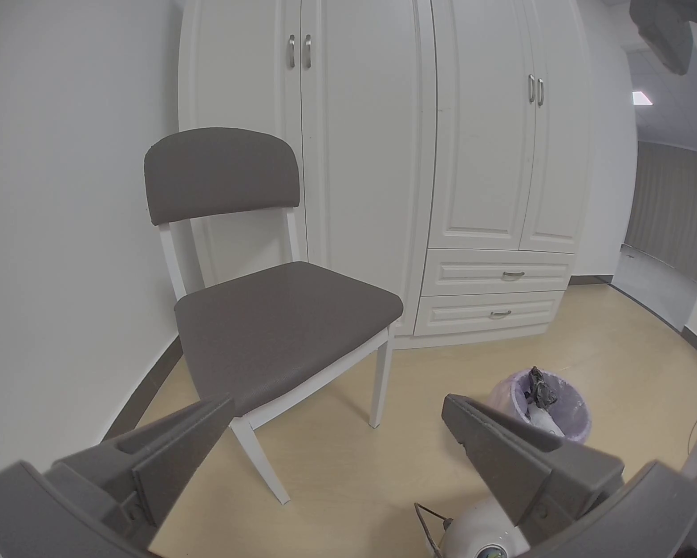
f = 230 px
Prompt: The point at [361, 77] — depth? Answer in a sentence.
Response: The point at [361, 77] lies at roughly 533mm from the camera.

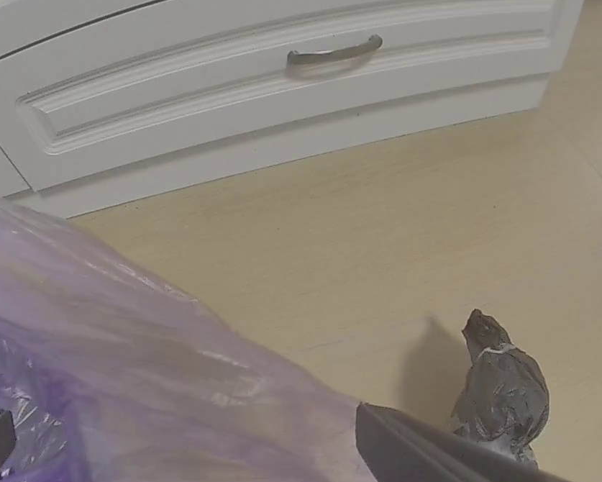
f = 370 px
Prompt: The point at [306, 195] — depth? Answer in a sentence.
Response: The point at [306, 195] lies at roughly 496mm from the camera.

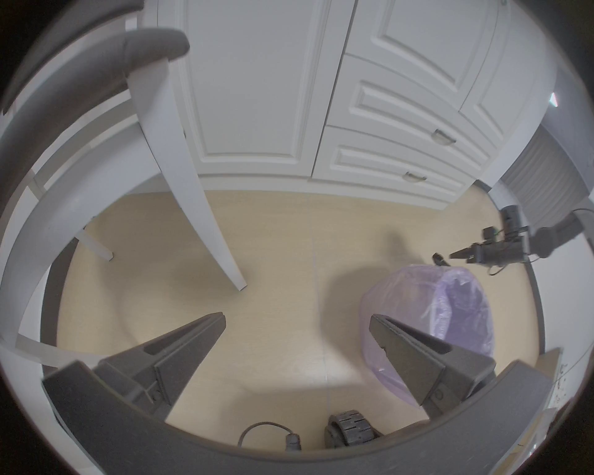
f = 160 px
Prompt: The point at [288, 248] — depth? Answer in a sentence.
Response: The point at [288, 248] lies at roughly 467mm from the camera.

